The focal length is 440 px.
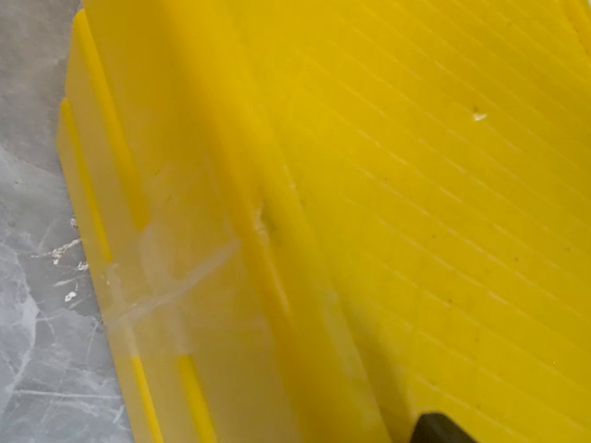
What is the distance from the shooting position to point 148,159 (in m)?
0.137

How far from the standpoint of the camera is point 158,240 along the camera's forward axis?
0.146 metres

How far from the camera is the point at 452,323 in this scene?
126 mm

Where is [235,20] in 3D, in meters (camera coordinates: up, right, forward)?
(0.049, -0.016, 0.111)

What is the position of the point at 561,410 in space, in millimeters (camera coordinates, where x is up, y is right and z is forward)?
(-46, 67, 140)

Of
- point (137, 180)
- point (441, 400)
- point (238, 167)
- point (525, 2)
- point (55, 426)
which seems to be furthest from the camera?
point (55, 426)

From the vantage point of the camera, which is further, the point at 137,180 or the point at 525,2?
the point at 525,2

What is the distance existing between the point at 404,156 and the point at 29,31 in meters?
0.299

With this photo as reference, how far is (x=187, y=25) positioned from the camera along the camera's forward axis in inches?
3.88

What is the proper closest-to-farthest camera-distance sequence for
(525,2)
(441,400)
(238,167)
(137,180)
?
(238,167) < (441,400) < (137,180) < (525,2)

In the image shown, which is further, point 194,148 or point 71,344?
point 71,344

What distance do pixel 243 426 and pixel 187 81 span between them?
0.295 ft

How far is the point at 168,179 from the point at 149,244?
39 millimetres

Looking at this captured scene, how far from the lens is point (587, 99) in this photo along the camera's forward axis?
0.626ft

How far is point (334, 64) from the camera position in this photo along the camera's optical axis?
12.6 cm

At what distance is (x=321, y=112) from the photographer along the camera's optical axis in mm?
120

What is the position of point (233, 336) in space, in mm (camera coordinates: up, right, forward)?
(-28, -17, 118)

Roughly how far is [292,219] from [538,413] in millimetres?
84

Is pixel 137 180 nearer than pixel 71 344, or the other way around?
pixel 137 180

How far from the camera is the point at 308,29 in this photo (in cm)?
12.4

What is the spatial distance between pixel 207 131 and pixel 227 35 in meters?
0.022

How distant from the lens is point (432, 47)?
0.494ft

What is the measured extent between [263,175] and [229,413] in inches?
2.87
